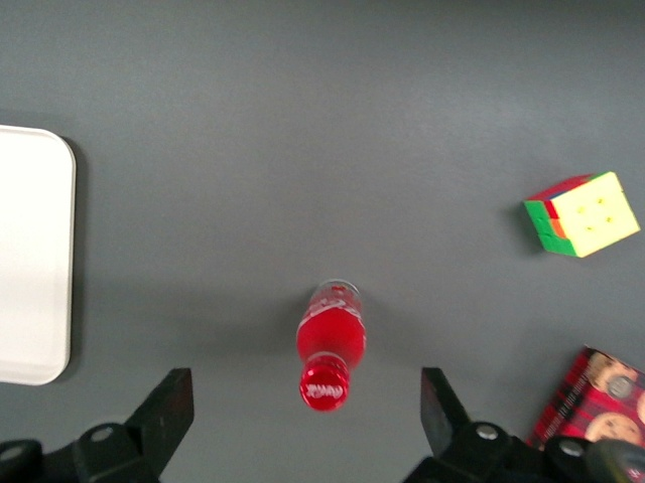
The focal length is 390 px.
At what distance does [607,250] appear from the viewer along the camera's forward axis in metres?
0.387

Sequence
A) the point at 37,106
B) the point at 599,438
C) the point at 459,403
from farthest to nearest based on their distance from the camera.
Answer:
the point at 37,106 > the point at 599,438 > the point at 459,403

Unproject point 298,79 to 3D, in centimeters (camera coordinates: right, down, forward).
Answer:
(-2.8, -15.9, 38.0)

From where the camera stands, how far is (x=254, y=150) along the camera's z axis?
1.273ft

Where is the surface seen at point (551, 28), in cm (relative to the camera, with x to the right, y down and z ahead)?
(21.5, -20.5, 36.9)

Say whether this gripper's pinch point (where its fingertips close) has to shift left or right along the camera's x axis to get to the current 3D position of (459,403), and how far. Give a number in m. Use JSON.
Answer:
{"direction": "right", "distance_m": 0.047}

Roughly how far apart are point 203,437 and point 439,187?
365mm

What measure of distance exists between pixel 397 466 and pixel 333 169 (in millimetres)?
324

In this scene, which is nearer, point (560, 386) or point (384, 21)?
point (384, 21)

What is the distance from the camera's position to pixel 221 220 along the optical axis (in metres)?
0.396

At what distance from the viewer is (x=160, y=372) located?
1.357 ft

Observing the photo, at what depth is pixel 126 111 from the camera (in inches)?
15.28

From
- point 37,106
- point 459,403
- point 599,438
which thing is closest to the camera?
point 459,403

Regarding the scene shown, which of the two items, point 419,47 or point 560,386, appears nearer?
point 419,47

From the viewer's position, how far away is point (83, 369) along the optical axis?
41.6cm

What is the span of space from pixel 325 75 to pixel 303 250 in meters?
0.173

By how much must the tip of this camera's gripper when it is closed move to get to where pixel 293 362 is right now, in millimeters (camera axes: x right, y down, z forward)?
(-26, 74, 253)

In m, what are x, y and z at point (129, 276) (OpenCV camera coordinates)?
(-0.207, 0.036, 0.405)

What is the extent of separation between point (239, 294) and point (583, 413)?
35.2 cm

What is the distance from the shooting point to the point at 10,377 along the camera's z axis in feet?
1.363

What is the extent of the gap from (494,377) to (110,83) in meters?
0.495

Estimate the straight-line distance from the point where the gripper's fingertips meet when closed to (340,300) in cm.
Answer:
16.7

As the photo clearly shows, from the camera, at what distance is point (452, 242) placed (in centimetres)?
39.1

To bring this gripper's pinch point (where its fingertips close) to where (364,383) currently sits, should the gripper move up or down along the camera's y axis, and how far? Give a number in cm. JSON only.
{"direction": "down", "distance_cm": 9.7}

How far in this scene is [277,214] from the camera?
394 millimetres

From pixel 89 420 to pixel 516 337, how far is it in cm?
46.7

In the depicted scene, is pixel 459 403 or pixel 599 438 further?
pixel 599 438
